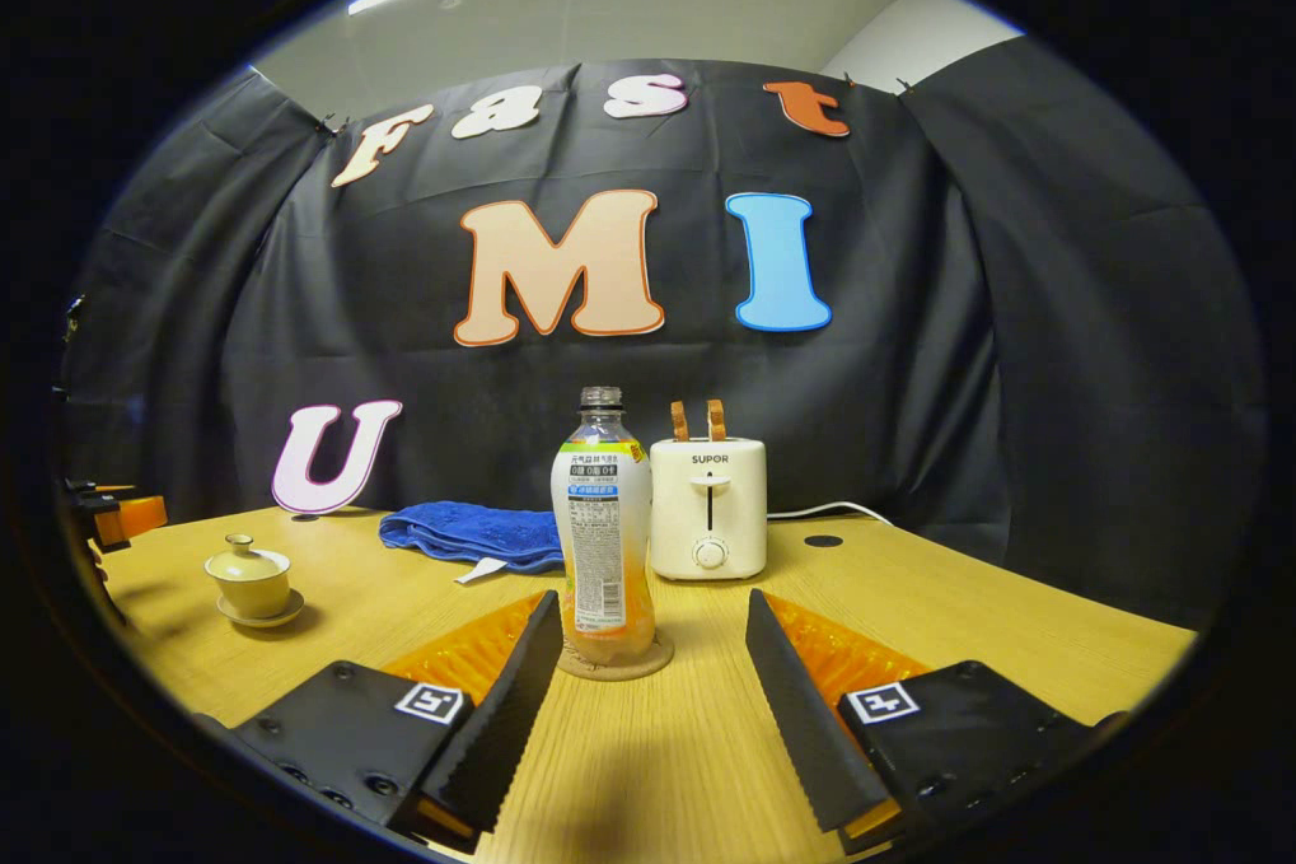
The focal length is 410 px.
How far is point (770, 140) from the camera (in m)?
0.663
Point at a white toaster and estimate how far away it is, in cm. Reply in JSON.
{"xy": [709, 475], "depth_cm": 40.2}
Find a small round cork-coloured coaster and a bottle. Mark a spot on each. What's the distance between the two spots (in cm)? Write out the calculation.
Small round cork-coloured coaster: pixel (602, 672), depth ≈ 23.6 cm
Bottle: pixel (602, 466), depth ≈ 22.5 cm
Gap in the image plane ≈ 17.3 cm
Depth gap = 23.6 - 22.5 = 1.1 cm
Straight-line distance = √(gap in the image plane² + depth gap²) = √(17.3² + 1.1²) = 17.3 cm
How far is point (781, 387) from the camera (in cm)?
65.3
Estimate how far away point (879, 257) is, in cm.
62.6
